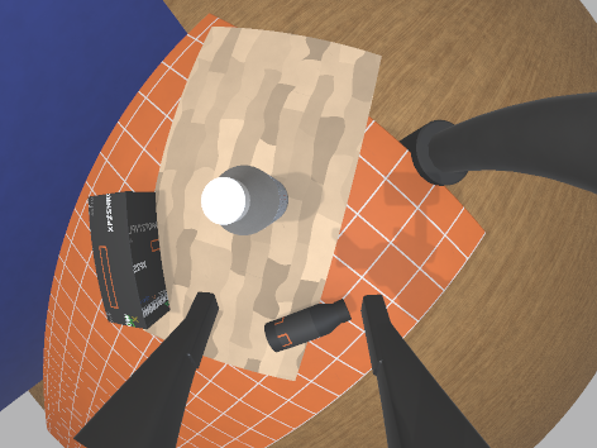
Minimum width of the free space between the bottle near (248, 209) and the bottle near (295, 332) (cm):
11.7
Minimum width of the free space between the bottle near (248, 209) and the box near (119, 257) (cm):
13.5
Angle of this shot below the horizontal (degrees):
84
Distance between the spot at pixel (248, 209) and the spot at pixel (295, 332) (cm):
18.6
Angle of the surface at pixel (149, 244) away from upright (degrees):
0
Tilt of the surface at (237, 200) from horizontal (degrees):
1
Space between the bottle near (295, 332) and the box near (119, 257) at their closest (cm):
15.2
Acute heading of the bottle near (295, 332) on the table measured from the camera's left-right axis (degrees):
24
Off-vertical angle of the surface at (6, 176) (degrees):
0
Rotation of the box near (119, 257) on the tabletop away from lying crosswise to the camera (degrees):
87
